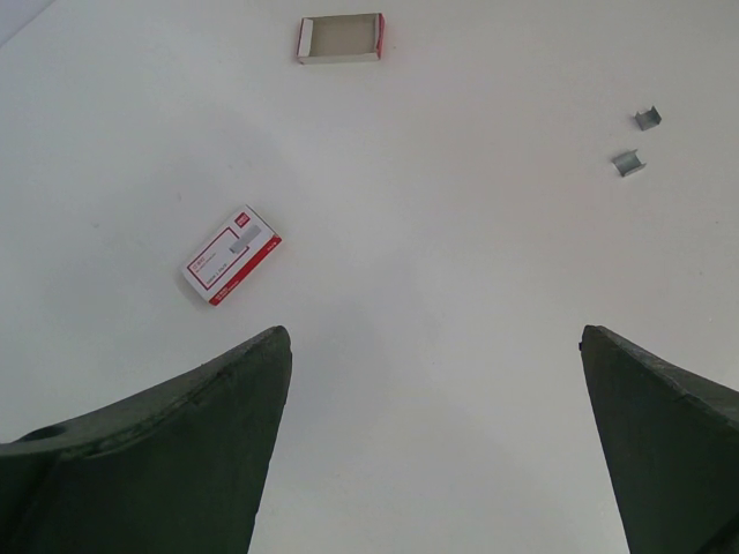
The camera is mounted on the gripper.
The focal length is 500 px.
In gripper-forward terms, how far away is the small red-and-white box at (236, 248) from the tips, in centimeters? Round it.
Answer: 17 centimeters.
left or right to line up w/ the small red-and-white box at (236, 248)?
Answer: Left.
